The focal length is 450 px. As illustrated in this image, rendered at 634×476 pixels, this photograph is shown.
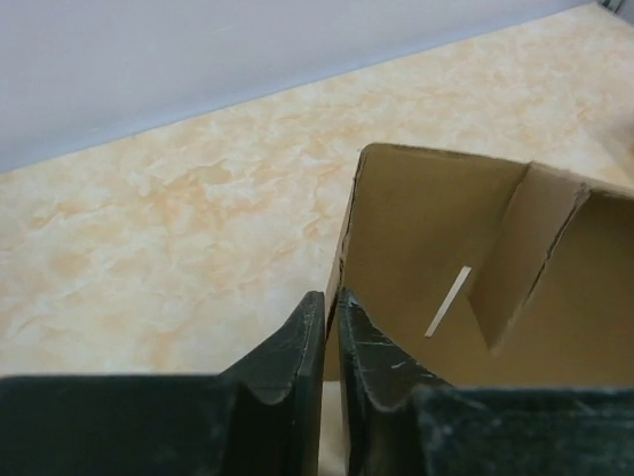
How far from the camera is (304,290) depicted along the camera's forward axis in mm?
344

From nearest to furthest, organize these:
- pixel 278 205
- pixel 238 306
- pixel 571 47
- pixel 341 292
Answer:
pixel 341 292, pixel 238 306, pixel 278 205, pixel 571 47

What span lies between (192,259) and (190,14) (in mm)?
214

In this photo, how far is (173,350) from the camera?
309 mm

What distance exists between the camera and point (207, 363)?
0.306 meters

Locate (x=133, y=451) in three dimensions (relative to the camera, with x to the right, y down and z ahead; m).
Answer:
(-0.013, 0.015, 0.031)

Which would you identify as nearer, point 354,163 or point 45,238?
point 45,238

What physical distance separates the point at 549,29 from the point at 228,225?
1.745ft

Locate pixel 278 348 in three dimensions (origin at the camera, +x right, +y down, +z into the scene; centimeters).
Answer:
(-0.8, 2.3, 9.3)

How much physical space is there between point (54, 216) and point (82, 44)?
0.463 feet

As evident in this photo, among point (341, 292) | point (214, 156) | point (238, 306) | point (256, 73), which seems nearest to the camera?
point (341, 292)

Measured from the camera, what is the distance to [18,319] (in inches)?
12.36

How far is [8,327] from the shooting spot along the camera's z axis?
1.018 feet

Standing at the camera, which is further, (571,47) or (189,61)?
(571,47)

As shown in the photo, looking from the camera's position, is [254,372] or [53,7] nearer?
[254,372]

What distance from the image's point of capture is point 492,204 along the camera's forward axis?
0.192 m

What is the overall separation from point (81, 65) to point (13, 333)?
220mm

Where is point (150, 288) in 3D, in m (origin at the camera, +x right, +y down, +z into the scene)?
(-0.124, 0.038, 0.335)

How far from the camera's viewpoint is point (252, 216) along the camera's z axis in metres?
0.380

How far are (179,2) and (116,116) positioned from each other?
0.121 m

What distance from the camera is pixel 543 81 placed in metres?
0.528

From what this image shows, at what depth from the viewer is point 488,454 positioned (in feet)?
0.099

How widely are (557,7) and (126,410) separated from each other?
0.786m
